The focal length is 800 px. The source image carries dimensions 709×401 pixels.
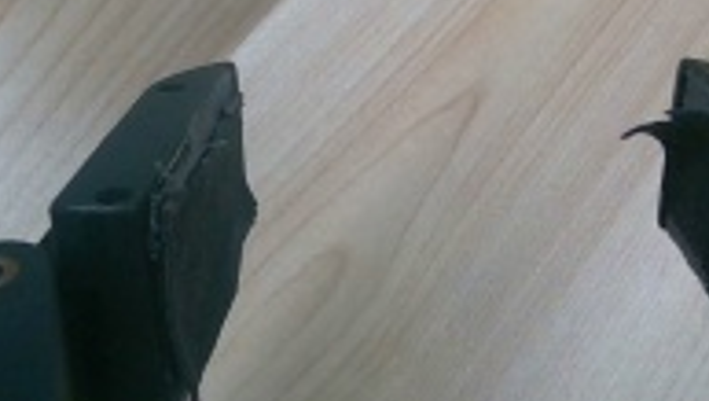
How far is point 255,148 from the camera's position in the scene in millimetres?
177

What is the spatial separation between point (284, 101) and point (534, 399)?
8.4 cm

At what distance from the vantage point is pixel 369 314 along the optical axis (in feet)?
0.558

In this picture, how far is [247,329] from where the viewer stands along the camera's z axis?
0.168 metres

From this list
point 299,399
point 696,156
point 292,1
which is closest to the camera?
point 696,156

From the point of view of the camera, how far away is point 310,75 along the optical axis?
18.2 centimetres

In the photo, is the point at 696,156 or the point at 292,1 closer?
the point at 696,156

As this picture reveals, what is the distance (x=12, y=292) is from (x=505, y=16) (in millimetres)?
142

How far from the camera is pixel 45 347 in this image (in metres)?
0.066

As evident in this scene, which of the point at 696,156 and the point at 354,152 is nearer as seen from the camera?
the point at 696,156

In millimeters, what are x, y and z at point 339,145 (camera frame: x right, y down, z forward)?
(-3, -13, 178)

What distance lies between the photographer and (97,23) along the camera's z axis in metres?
0.182

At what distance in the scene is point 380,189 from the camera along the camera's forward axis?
6.94 inches

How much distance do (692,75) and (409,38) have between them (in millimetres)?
93

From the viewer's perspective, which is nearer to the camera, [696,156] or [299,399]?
[696,156]

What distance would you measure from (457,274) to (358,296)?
2.2cm

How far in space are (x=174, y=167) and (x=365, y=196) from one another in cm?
9.4

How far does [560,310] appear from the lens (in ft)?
0.563

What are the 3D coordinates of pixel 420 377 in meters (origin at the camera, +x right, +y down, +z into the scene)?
(0.014, 0.036, 0.167)

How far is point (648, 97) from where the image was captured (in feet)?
0.604

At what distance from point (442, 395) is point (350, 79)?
2.83 inches

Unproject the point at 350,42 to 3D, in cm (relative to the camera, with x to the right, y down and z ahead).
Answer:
(-0.1, -3.7, 18.4)

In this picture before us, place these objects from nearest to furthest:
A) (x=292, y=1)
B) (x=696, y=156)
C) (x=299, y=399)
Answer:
(x=696, y=156) → (x=299, y=399) → (x=292, y=1)
